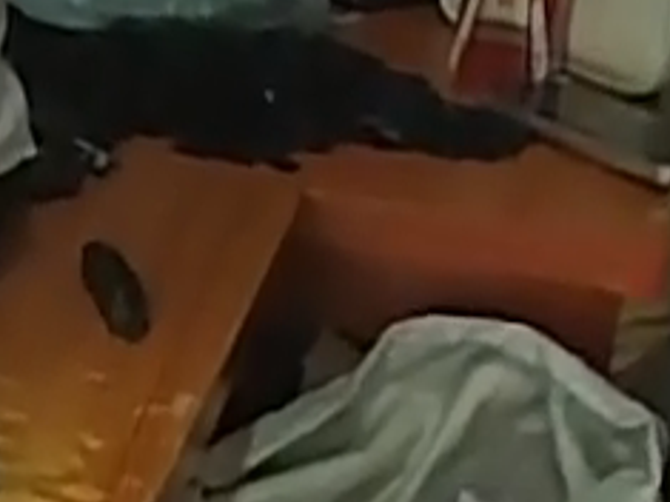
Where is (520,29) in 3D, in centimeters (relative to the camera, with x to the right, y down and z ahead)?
(12.2, -14.7, 117.4)

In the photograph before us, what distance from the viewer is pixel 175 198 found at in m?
1.00

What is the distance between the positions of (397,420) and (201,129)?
259 mm

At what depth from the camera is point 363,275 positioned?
3.371 feet

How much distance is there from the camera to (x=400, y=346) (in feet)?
2.97

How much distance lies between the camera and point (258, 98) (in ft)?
3.60

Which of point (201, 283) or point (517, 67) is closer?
point (201, 283)

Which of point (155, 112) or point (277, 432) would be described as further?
point (155, 112)

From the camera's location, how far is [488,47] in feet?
3.84

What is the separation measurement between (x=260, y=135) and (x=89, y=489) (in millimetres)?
467

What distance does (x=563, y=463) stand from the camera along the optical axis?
2.972 ft

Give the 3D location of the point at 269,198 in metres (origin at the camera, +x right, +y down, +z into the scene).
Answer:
(-0.037, -0.030, 0.979)

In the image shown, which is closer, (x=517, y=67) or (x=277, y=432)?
(x=277, y=432)

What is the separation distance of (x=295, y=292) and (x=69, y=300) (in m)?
0.27

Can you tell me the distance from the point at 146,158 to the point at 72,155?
2.21 inches

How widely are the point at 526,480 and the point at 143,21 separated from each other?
0.42 m

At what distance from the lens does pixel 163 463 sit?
67.8 cm

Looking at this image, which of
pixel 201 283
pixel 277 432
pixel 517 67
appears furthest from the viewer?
pixel 517 67

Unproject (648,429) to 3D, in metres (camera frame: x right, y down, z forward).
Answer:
(0.146, 0.084, 0.835)

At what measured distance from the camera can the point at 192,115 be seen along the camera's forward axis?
1074 mm

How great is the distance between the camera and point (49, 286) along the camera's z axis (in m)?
0.82

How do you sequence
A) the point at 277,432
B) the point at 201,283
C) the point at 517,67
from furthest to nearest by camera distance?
the point at 517,67 → the point at 201,283 → the point at 277,432

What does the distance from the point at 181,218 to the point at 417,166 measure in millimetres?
145
